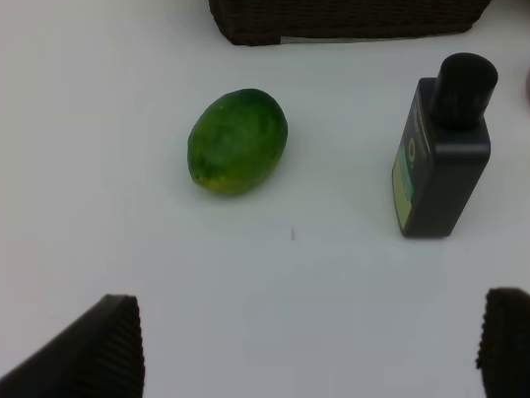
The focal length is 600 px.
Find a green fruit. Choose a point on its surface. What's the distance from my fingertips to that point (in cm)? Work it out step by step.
Where the fingertips would meet: at (310, 310), depth: about 12.4 cm
Green fruit: at (237, 139), depth: about 39.3 cm
Ahead = object depth - fingertip depth = 39.3 - 12.4 = 26.9 cm
Right of the fingertips: about -4.1 cm
Down from the fingertips: about -4.7 cm
Distance = sqrt(ahead^2 + right^2 + down^2) = sqrt(26.9^2 + (-4.1)^2 + (-4.7)^2) = 27.6 cm
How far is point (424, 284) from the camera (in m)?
0.411
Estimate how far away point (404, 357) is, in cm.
38.1
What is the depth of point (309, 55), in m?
0.533
